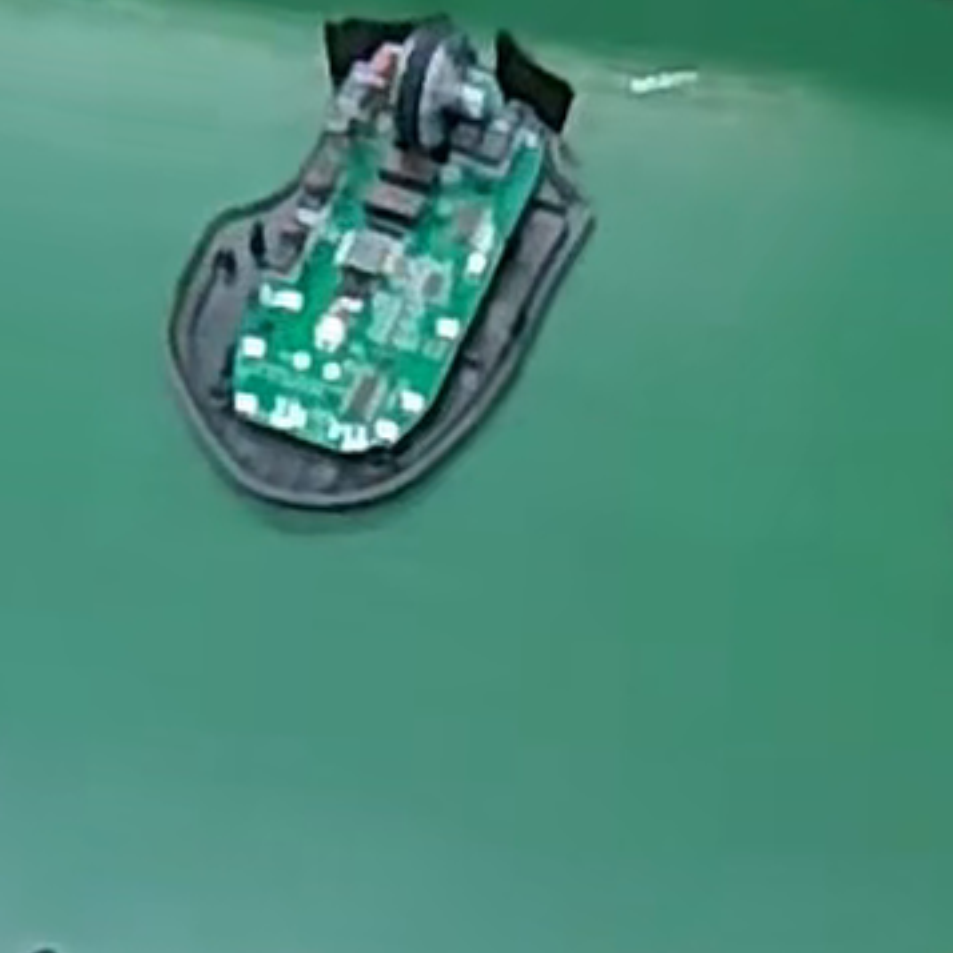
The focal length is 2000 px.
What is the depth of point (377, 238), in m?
0.428
